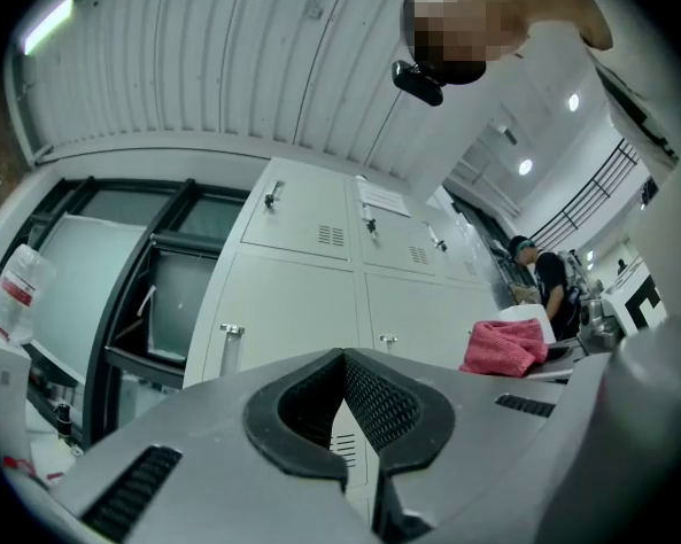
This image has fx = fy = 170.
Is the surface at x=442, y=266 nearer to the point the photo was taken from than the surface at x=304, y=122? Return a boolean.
True

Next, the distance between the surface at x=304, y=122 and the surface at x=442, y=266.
Estimated: 62.5 inches.

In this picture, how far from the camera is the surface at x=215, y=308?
10.4 inches, roughly.

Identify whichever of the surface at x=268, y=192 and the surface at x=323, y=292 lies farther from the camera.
The surface at x=268, y=192 is more distant.

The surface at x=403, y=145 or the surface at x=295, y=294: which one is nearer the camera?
the surface at x=295, y=294

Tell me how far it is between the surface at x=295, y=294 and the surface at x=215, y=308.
5.9 inches

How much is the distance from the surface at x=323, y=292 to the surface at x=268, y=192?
Somewhere around 13.5 inches.

